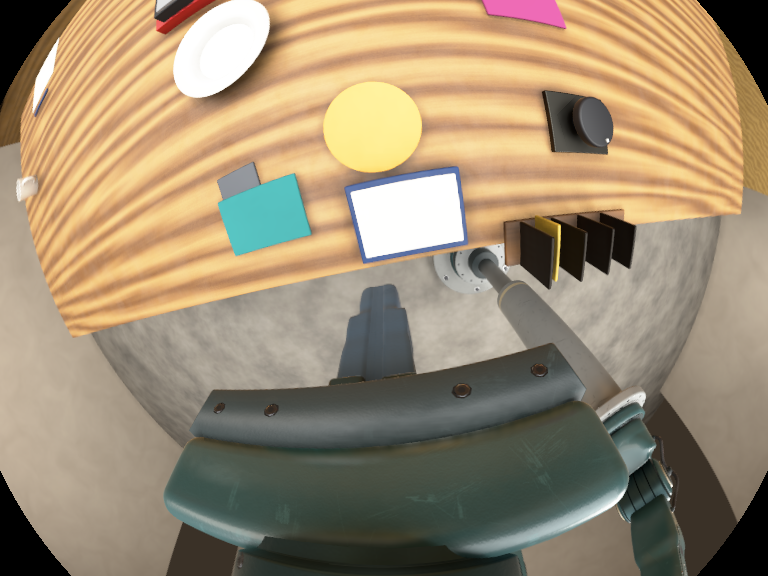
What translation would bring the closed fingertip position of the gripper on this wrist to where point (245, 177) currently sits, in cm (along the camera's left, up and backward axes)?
(17.2, 14.5, -11.5)

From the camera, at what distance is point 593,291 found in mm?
1184

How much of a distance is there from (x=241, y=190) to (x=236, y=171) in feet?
0.09

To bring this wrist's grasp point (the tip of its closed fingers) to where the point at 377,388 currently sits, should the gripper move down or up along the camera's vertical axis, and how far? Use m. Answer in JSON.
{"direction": "down", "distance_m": 0.019}

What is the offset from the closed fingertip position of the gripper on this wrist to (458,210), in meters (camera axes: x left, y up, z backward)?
(-0.086, 0.095, -0.121)

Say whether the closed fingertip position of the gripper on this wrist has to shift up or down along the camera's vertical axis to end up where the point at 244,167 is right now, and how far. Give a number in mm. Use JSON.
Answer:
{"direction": "up", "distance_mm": 157}

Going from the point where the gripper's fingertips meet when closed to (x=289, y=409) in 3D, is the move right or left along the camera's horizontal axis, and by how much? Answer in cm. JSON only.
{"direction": "left", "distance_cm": 2.4}

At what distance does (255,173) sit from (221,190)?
0.06 m

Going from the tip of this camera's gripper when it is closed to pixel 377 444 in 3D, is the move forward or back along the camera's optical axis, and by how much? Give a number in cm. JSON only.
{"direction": "back", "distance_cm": 10.4}

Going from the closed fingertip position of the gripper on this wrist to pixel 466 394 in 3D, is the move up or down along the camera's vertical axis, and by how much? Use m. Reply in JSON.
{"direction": "down", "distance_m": 0.017}

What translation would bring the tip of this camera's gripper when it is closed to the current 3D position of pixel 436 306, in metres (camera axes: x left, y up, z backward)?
(-0.255, -0.082, -1.069)

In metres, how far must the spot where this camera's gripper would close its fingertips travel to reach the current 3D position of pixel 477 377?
0.10

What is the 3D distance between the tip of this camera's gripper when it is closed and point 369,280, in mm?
1011

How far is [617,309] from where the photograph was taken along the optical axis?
1246 mm

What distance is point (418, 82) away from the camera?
0.736 ft

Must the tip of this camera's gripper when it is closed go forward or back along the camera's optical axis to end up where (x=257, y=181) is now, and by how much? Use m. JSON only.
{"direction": "forward", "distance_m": 0.118}

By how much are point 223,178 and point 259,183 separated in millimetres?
56

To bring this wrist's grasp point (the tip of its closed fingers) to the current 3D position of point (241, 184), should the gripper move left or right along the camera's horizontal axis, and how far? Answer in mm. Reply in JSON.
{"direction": "left", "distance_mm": 179}

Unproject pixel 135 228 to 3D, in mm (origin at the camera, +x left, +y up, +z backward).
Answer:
(436, 105, -290)

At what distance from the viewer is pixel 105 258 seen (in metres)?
0.31
